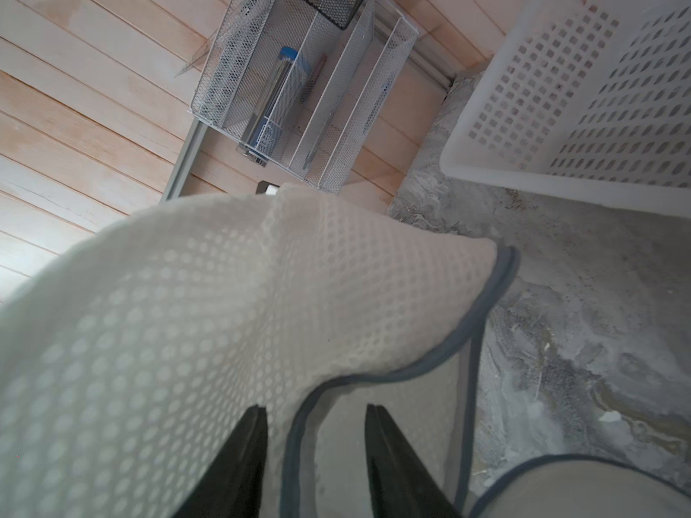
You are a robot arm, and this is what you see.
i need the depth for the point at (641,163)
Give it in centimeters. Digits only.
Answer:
27.6
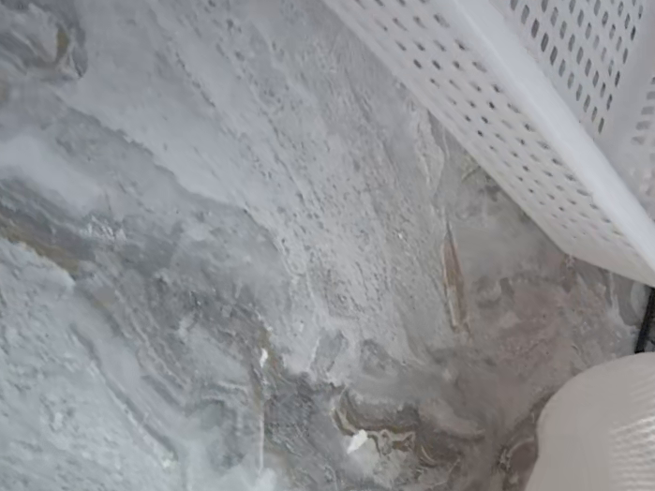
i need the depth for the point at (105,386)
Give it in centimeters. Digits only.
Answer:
23.3
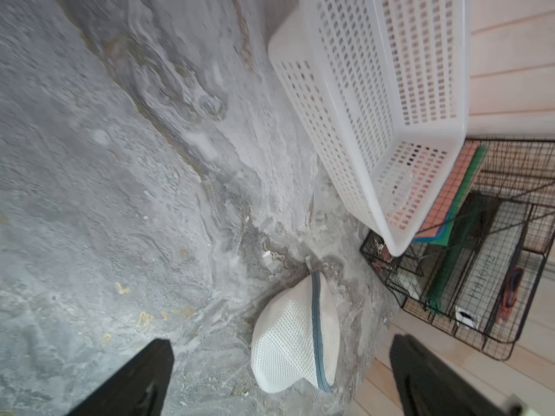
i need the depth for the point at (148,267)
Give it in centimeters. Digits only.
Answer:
22.9
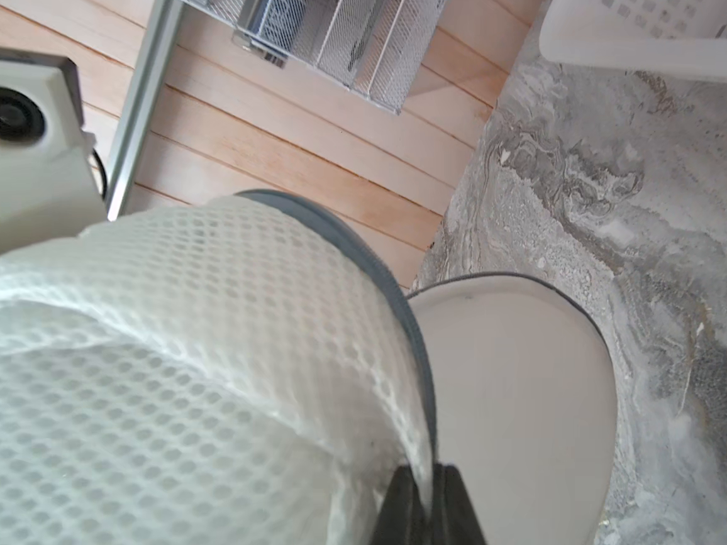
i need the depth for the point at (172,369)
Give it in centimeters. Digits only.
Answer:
9.2
